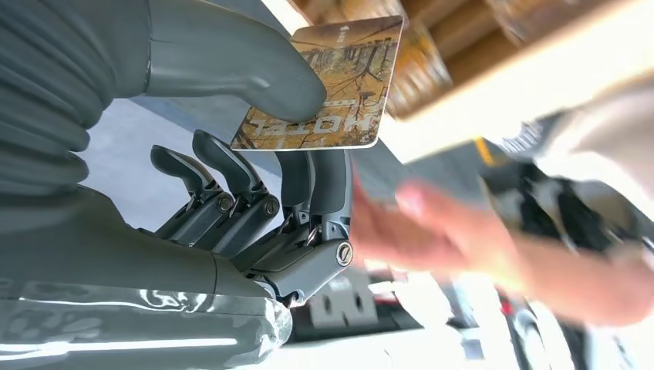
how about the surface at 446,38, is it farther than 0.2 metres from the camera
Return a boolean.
true
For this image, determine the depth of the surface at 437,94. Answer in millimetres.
258
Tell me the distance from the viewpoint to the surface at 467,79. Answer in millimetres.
259
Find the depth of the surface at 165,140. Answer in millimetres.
2065
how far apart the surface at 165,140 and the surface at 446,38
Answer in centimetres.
212.8
